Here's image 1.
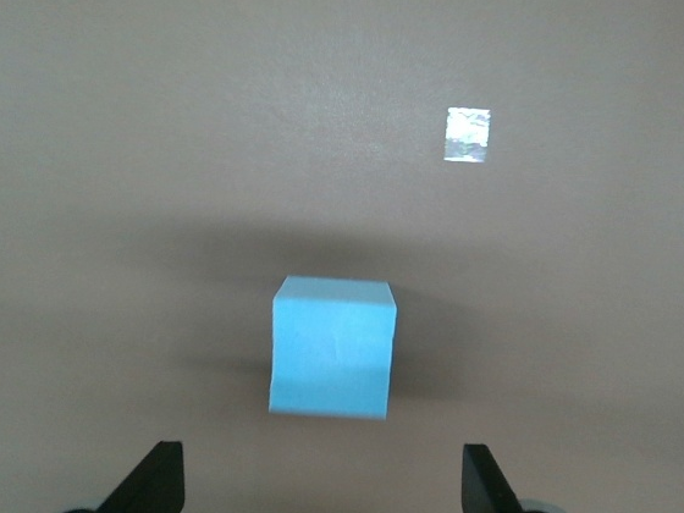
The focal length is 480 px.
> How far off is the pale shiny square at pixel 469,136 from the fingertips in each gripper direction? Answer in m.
Should be 0.078 m right, 0.133 m up and 0.128 m forward.
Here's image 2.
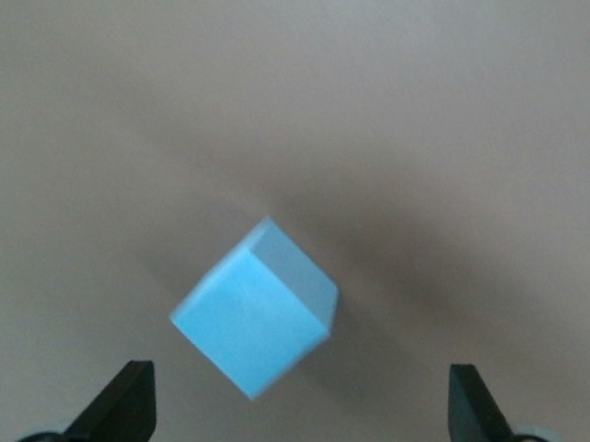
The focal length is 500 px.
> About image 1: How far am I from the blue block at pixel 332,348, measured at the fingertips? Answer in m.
The blue block at pixel 332,348 is 0.074 m away.
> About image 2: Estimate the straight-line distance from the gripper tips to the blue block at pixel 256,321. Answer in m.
The fingertips are 0.064 m from the blue block at pixel 256,321.
